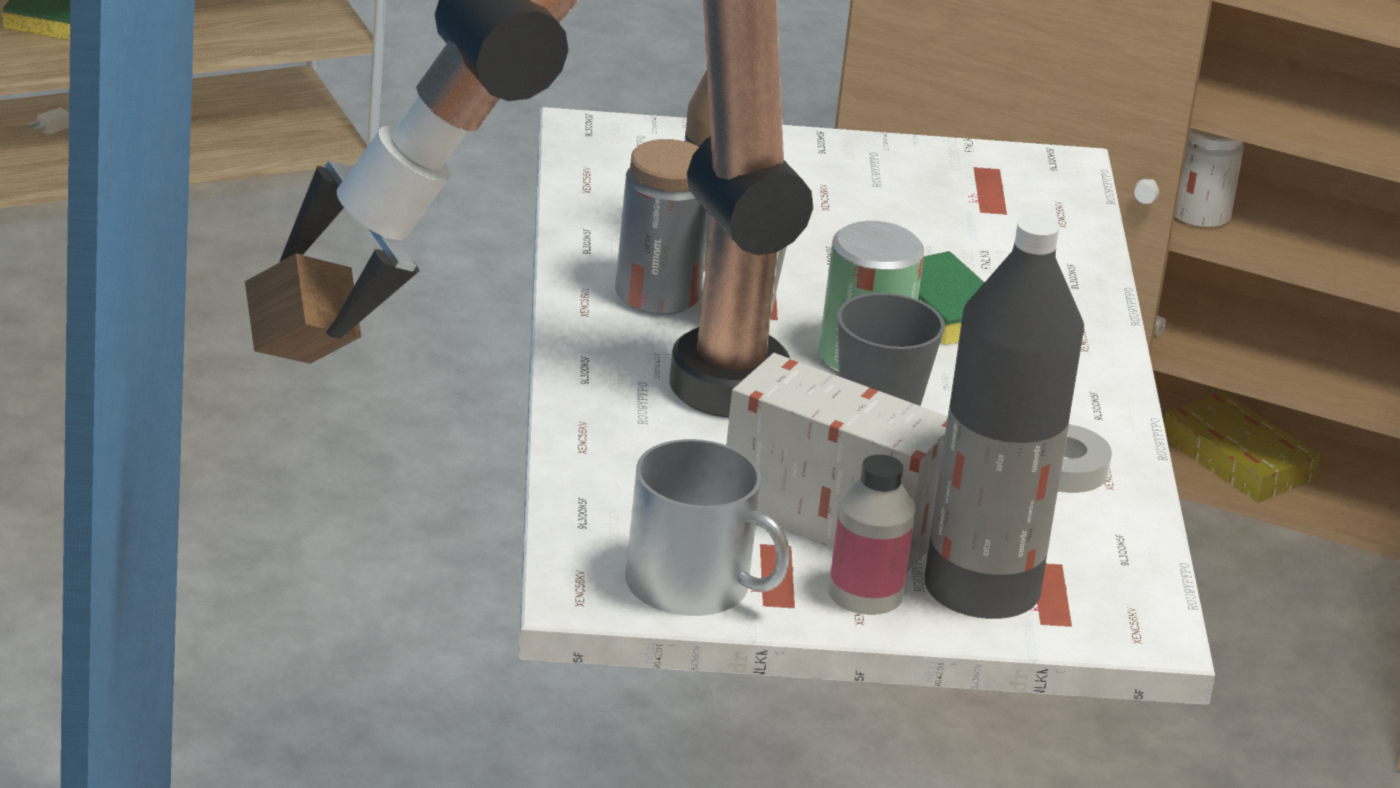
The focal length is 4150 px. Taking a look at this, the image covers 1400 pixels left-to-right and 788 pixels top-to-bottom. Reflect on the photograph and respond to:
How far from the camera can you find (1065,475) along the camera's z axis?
10.554ft

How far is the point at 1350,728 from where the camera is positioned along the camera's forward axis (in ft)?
14.682

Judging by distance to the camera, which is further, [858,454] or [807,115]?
[807,115]

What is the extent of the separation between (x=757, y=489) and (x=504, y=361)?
6.438 ft

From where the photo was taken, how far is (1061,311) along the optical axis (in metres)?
2.954

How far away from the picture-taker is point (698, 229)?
3361 millimetres

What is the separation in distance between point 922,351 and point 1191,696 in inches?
14.08

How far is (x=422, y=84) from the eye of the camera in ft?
9.844

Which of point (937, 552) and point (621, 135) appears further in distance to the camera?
point (621, 135)

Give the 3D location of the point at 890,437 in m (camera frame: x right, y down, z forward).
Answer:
(0.141, 0.032, 3.072)

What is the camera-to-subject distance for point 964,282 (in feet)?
11.273

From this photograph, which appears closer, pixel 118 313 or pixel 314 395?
pixel 118 313

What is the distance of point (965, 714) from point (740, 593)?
1417mm

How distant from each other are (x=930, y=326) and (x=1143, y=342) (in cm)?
25.2

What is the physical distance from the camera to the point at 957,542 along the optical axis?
3045mm

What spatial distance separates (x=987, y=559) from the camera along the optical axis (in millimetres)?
3041

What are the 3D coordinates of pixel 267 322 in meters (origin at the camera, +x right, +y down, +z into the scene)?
(-0.319, -0.053, 3.068)

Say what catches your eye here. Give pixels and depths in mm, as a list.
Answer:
- mug (698, 528): 2996 mm
